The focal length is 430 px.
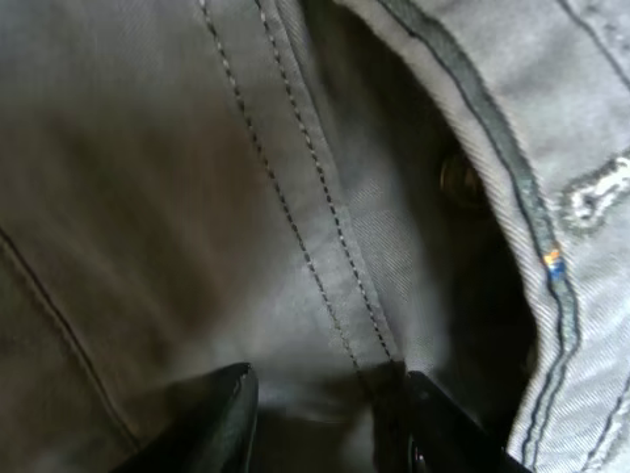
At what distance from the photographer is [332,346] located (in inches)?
3.59

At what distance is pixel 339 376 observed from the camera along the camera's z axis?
93 millimetres

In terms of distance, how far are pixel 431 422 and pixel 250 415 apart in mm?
40

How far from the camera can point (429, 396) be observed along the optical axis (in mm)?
77

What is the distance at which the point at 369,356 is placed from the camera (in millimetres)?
93

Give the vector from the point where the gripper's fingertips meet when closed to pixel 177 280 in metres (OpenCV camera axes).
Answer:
(-0.031, -0.025, -0.006)

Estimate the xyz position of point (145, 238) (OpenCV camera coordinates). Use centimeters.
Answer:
(-3.5, 0.0, 8.9)

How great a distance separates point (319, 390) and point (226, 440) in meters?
0.025

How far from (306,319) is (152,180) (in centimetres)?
4.2

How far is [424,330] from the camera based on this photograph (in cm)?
9.5

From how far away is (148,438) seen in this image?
9.1 cm

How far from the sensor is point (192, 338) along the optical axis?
91mm

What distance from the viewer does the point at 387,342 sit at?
93 millimetres

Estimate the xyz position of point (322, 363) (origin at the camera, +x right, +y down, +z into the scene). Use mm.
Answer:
(2, 27, 92)

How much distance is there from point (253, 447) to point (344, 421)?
0.068 ft

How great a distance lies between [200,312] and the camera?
0.295 ft

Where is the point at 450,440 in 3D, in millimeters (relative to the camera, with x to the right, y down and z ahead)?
(20, 30, 62)
